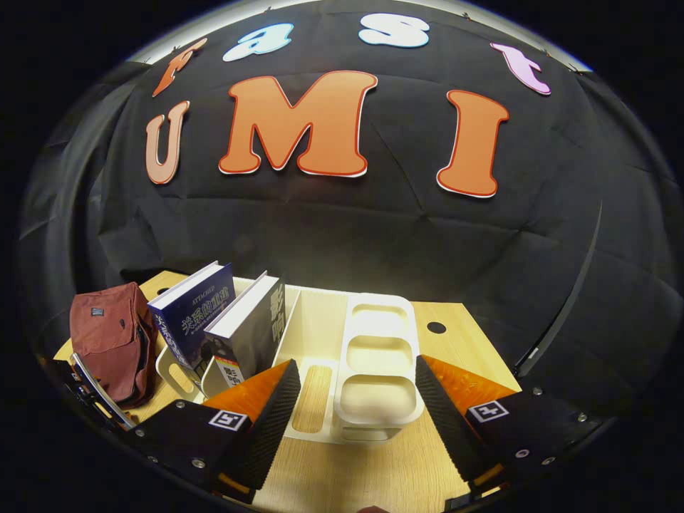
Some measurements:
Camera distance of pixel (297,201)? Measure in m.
Pixel (297,201) is at a depth of 0.511 m.
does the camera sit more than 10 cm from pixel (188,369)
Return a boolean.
True
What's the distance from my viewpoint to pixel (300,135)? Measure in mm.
The estimated depth of pixel (300,135) from the camera is 426 mm.
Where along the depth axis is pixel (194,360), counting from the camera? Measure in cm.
From where the picture was taken, pixel (194,360) is about 23.4 cm away.
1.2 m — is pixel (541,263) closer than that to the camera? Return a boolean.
True
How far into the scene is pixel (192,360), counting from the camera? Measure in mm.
Pixel (192,360) has a depth from the camera of 230 mm.
